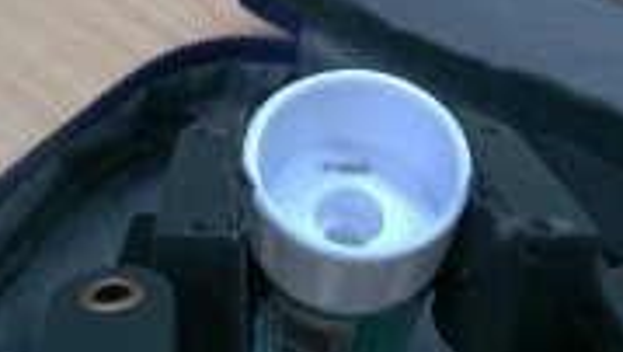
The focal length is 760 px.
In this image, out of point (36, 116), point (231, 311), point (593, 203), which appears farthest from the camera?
point (36, 116)

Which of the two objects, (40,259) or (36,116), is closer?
(40,259)

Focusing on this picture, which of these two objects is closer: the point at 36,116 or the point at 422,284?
the point at 422,284

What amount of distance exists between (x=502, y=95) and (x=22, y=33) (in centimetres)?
17.4

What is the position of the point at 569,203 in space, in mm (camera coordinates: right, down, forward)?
(27, 3, 82)

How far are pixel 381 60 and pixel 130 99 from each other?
0.062 metres

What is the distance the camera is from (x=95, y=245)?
187 millimetres

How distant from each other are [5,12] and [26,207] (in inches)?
4.98

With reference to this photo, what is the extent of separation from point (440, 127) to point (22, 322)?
0.118m

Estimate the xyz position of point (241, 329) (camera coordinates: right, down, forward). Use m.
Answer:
(-0.007, 0.016, 0.079)

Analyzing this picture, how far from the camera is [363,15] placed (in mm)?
184

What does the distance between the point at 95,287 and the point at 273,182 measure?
3.0cm

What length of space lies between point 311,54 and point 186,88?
0.034 m

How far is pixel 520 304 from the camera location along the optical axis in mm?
78

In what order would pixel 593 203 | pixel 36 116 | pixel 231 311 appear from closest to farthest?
pixel 231 311, pixel 593 203, pixel 36 116

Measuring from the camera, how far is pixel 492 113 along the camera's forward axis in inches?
6.81

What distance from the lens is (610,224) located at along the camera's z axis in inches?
6.54

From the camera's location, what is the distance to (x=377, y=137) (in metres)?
0.100

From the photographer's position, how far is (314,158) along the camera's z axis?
0.101 m

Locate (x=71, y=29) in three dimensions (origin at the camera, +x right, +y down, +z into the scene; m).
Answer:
(-0.085, -0.052, 0.261)

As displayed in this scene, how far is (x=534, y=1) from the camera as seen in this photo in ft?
0.706

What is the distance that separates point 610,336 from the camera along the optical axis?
7.0 centimetres
